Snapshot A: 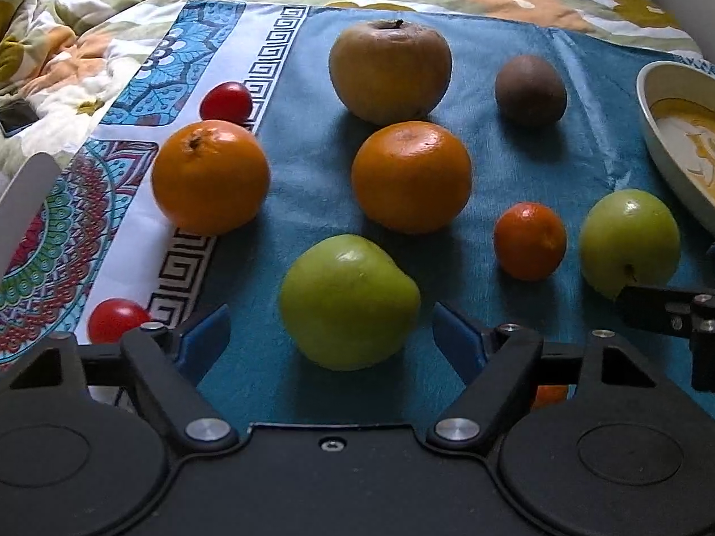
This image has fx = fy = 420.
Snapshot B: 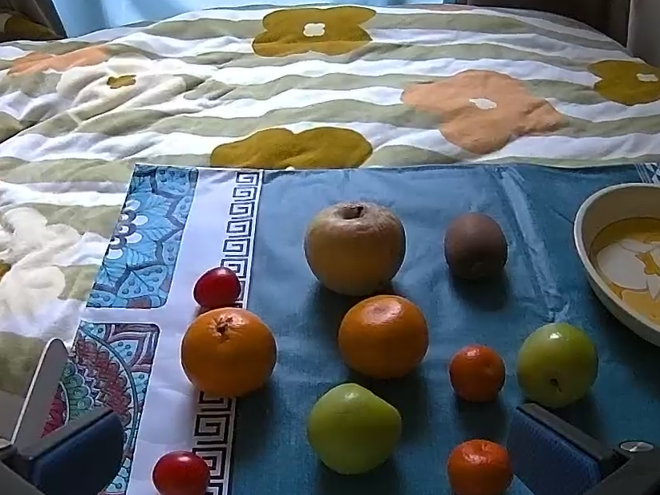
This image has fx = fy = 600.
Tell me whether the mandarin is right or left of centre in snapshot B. left
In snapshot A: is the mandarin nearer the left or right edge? right
